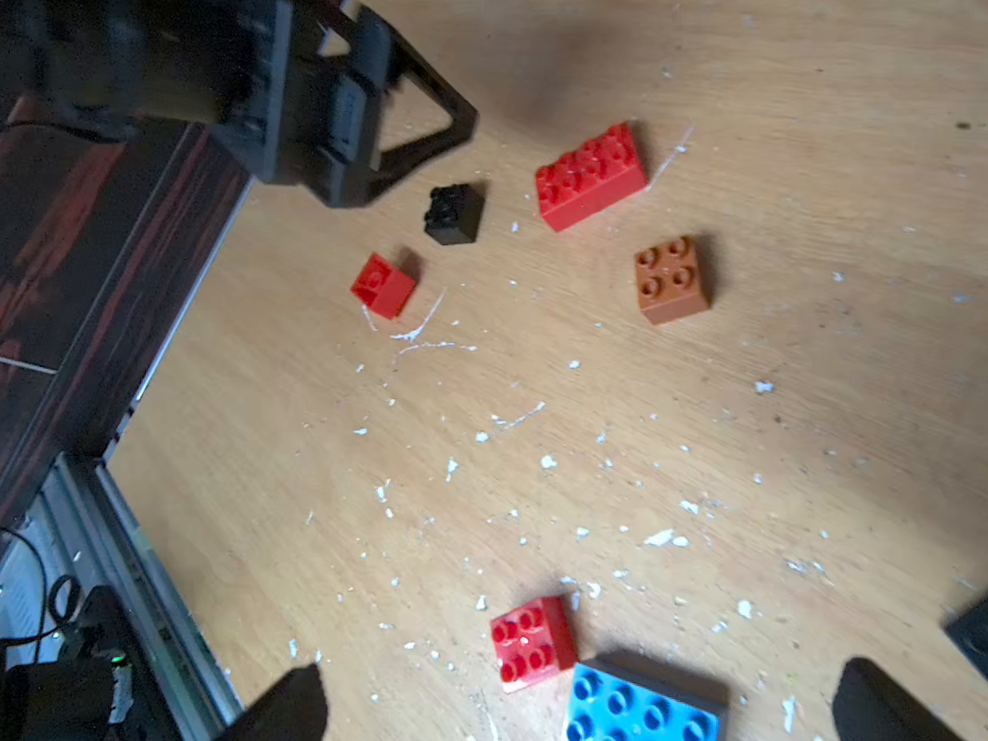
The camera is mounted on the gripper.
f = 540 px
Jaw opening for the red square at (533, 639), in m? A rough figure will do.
Around 0.04 m, I'd say.

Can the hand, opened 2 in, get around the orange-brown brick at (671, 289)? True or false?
True.

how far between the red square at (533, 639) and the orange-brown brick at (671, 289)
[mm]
168 mm or so.

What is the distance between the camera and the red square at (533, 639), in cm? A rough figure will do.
Estimated at 25 cm.

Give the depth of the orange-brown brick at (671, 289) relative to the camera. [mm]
262 mm from the camera.

